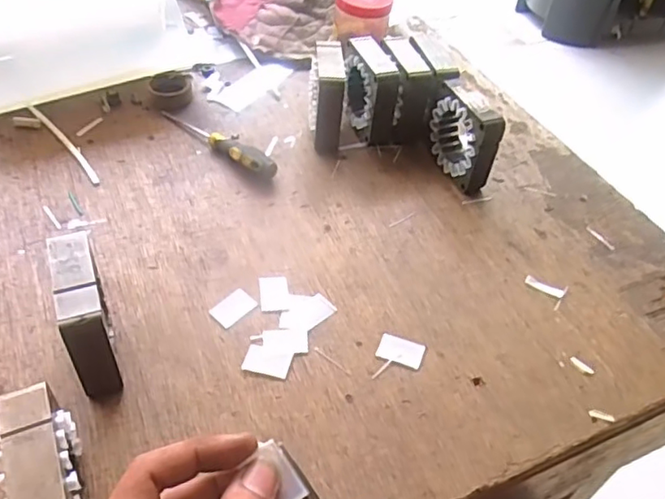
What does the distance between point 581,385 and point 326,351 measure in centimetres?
17.4

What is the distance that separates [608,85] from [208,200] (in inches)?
75.11

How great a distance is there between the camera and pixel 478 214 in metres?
0.514

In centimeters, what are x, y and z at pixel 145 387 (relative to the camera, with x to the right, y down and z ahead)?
(-11.8, 8.7, 37.5)

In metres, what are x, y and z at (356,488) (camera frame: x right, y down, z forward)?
(0.014, 0.138, 0.341)

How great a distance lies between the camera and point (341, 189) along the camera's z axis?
52.0cm

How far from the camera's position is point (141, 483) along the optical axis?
24.1 centimetres

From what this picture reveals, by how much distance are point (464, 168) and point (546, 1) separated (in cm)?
202.2

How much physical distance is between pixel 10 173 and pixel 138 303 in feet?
0.609

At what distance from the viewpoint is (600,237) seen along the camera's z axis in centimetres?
50.3

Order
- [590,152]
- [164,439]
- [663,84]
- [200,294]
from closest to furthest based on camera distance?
[164,439], [200,294], [590,152], [663,84]

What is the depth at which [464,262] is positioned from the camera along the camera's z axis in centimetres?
47.2

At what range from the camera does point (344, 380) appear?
390 mm

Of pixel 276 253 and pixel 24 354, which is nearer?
pixel 24 354

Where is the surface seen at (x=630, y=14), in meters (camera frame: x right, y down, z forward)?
(1.111, -0.877, 2.210)

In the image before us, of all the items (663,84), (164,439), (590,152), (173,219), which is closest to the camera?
(164,439)

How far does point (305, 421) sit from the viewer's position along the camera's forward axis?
368 mm

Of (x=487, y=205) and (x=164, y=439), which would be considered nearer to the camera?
(x=164, y=439)

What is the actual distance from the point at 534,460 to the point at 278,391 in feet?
0.537

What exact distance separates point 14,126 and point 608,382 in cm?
53.8

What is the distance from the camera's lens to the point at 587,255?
48.9 cm

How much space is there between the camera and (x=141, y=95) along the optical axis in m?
0.593

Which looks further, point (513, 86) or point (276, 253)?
point (513, 86)
